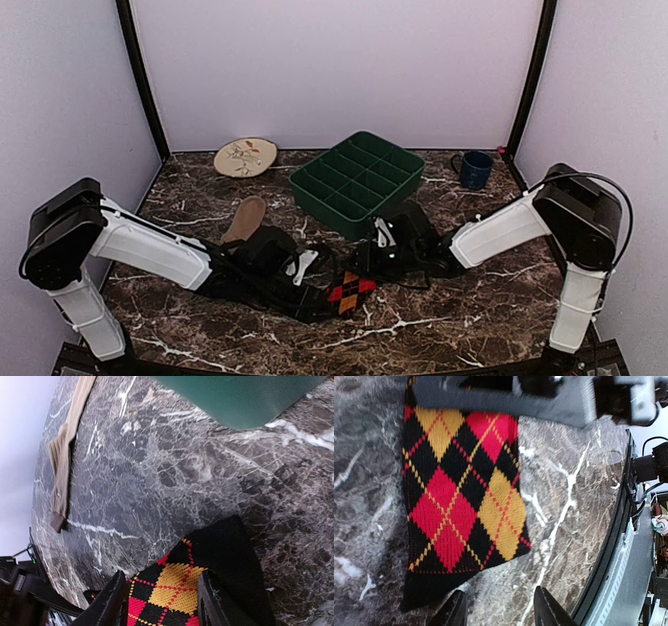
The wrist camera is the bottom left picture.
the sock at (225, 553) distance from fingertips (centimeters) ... 4.2
